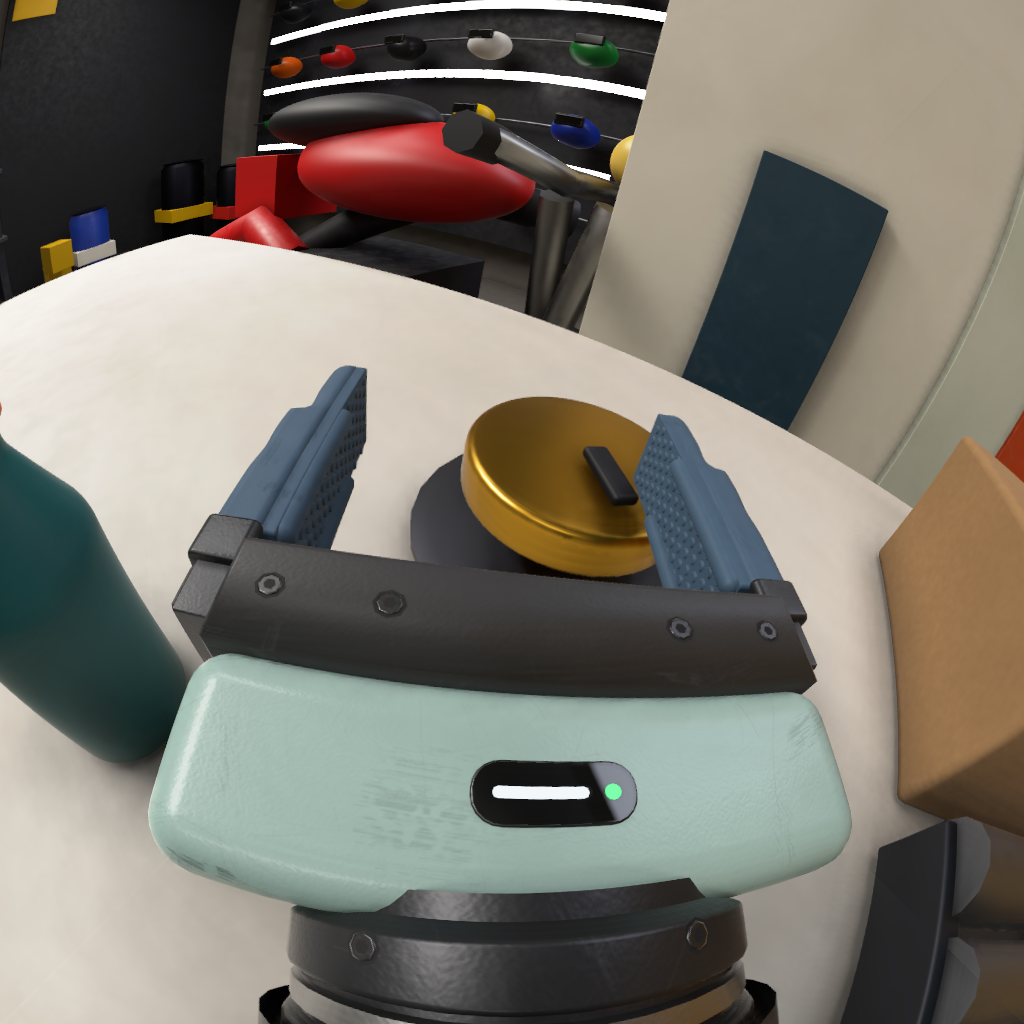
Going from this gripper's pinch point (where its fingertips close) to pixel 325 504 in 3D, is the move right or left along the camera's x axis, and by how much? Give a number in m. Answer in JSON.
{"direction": "left", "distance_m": 0.046}

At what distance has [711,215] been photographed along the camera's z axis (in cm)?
56.5

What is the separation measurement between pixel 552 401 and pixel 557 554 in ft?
0.294

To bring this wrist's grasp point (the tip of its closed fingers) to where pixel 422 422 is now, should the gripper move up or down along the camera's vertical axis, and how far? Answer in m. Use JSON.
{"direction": "up", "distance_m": 0.027}

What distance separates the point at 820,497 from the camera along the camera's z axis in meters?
0.324

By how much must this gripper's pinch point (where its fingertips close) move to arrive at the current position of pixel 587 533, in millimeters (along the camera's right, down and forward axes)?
(26, 36, 5)

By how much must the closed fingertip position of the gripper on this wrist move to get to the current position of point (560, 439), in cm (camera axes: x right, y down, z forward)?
(2.1, -0.2, 4.4)

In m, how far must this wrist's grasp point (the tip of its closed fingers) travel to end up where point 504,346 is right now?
0.274

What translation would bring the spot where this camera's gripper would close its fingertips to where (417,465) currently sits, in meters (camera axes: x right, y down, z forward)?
(-0.051, 0.003, 0.101)

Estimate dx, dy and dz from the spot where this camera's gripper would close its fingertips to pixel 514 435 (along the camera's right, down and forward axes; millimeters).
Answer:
(2, -3, 39)

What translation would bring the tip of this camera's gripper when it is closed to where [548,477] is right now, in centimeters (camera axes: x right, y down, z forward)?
(1.4, 1.6, 2.3)

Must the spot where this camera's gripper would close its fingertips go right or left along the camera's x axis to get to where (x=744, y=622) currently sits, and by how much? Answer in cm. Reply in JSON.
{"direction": "right", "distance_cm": 4.0}

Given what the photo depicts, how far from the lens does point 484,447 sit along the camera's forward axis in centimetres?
18.0

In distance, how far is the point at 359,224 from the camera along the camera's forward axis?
105.2 centimetres

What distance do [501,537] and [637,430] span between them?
9.3 centimetres

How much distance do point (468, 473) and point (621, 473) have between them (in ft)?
0.190

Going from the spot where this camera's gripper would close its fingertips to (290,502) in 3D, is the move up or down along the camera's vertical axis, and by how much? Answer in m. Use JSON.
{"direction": "down", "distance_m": 0.027}

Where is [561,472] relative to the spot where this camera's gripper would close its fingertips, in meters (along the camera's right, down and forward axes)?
(0.020, 0.014, 0.027)

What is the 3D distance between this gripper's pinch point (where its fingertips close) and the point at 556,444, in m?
0.045

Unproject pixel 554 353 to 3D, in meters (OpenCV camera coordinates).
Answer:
(0.039, -0.145, 0.408)
